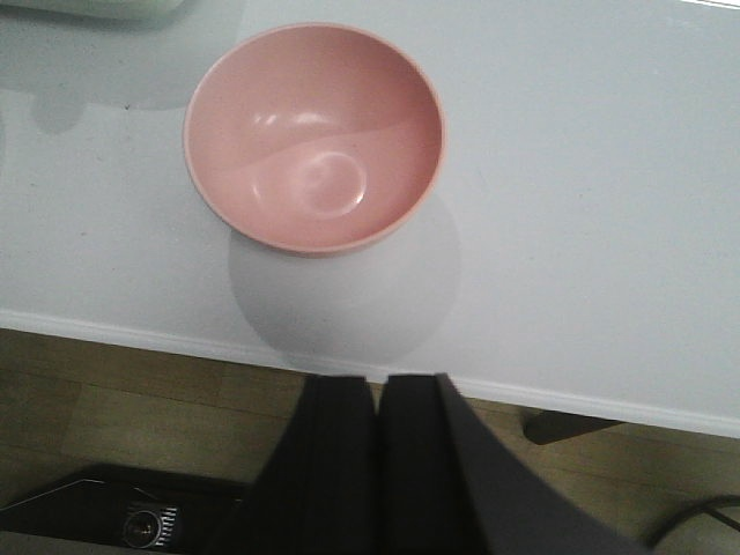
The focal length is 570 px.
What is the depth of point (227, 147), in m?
0.324
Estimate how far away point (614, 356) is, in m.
0.323
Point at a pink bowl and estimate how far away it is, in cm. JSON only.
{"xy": [315, 132], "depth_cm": 35.5}
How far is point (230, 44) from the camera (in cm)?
38.5
